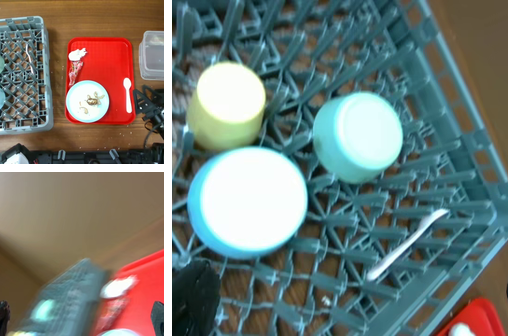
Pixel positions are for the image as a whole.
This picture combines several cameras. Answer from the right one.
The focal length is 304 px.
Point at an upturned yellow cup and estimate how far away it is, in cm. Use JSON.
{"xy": [229, 105], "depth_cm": 27.7}
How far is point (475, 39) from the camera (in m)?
0.592
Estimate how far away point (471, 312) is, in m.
0.520
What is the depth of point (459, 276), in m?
0.418
